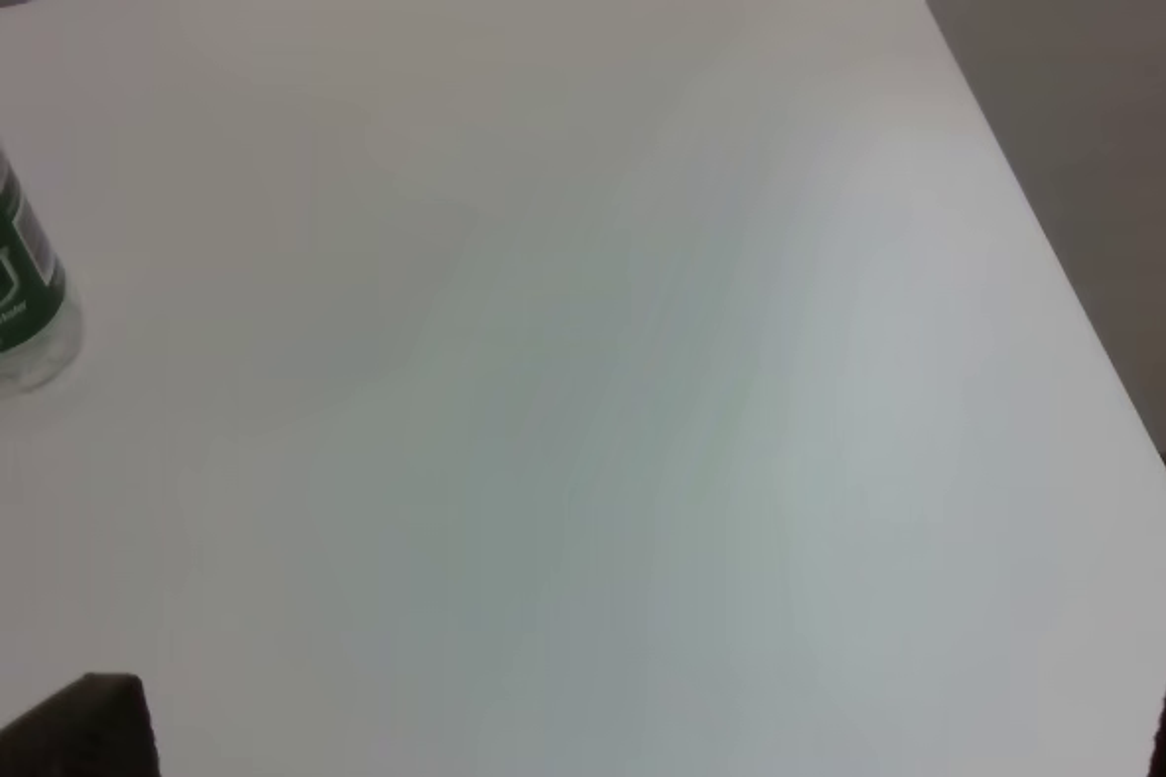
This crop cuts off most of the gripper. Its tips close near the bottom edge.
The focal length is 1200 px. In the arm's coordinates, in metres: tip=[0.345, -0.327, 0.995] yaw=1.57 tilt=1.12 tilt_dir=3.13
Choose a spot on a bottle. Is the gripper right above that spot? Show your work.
Bottle: at (42, 316)
Where the gripper would land: below the image
Error right in the image ≈ -0.189 m
Error up in the image ≈ 0.256 m
Image right, in the arm's axes = (cos(yaw), sin(yaw)) = (cos(1.57), sin(1.57)) = (0.001, 1.000)
Image up, in the arm's axes = (-sin(yaw), cos(yaw)) = (-1.000, 0.001)
Move = error right · image right + error up · image up = -0.189 · (0.001, 1.000) + 0.256 · (-1.000, 0.001) = (-0.256, -0.189) m
Goal = tip + move = (0.345, -0.327) + (-0.256, -0.189) = (0.089, -0.516) m
Length of the move = √((-0.256)² + (-0.189)²) = 0.318 m
Lined up (within 0.02 m)? 0.318 ≥ 0.02, so no
